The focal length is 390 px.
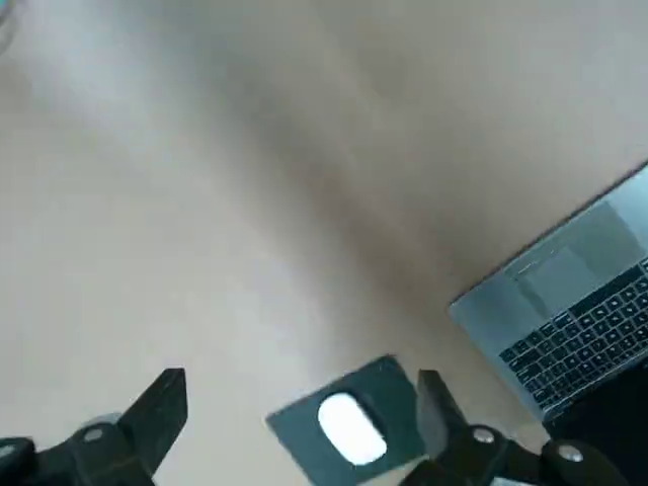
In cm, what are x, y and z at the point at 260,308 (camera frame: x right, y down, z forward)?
(-8.5, 7.8, 51.6)

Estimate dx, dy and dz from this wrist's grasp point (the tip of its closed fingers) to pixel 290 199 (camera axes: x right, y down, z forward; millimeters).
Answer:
(-35, -110, 323)

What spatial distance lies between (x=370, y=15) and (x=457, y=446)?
1.468 ft

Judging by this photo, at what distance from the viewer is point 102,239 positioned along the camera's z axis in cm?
51.1

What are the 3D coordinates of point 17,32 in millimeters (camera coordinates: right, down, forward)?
(-360, -252, 457)

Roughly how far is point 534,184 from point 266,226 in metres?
0.320

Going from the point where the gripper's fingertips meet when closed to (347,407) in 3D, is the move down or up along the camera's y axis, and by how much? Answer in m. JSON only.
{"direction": "down", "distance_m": 0.161}

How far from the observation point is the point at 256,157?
47.1 cm

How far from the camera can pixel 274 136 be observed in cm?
46.3

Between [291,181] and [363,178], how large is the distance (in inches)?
3.44

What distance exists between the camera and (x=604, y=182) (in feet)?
1.462

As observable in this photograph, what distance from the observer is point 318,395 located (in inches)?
21.21

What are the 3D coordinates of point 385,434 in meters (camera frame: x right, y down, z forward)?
(0.082, 0.257, 0.538)

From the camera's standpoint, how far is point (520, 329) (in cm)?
48.8

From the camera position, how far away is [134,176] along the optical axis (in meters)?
0.488

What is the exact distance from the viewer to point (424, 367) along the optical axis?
1.696 feet

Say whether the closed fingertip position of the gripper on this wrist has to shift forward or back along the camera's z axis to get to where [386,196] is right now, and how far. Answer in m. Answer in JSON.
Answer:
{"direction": "forward", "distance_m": 0.313}

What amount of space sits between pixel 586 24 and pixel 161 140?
1.606 feet

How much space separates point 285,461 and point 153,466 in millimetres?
519

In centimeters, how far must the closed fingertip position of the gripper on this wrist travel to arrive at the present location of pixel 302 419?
43.8

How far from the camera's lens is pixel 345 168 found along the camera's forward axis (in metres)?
0.465

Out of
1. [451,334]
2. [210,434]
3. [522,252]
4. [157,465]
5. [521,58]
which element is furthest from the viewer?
[210,434]

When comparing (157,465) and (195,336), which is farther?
(195,336)

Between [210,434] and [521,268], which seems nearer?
[521,268]

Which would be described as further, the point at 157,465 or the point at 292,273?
the point at 292,273

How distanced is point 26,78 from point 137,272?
0.266m

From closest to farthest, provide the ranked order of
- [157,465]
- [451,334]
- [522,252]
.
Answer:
1. [157,465]
2. [522,252]
3. [451,334]
